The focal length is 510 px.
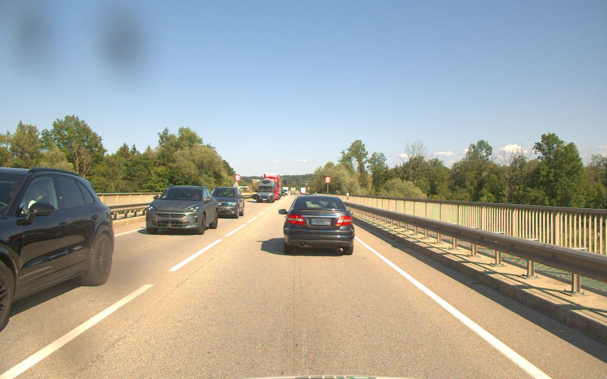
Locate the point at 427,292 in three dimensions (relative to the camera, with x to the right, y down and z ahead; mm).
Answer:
(1881, 1587, 8034)

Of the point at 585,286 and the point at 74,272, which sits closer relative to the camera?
the point at 74,272

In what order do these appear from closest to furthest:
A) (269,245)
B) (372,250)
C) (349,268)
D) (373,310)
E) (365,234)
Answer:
1. (373,310)
2. (349,268)
3. (372,250)
4. (269,245)
5. (365,234)

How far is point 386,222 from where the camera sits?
2160 centimetres

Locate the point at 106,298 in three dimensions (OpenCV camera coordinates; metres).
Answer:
(-2.86, 1.50, 7.21)

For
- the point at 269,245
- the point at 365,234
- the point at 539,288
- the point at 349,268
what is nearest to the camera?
the point at 539,288

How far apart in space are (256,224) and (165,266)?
45.6 ft

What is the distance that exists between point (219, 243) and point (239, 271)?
17.1 ft

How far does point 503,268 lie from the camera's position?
9.48 metres

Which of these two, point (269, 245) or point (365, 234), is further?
point (365, 234)

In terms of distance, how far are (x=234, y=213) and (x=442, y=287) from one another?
64.2 ft

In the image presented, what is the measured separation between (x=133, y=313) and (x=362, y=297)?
3186mm

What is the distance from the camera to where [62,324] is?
580 centimetres

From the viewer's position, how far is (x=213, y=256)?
1198cm

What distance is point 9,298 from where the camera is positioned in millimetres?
5275

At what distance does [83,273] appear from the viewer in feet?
23.9

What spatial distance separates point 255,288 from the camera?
807 centimetres

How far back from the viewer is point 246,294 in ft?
25.1

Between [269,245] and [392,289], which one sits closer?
[392,289]

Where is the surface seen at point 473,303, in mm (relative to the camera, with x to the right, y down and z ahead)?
(2340, 1588, 7224)

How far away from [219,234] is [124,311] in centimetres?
1177

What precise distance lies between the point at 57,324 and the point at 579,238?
835 cm

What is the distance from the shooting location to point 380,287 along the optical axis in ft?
27.7
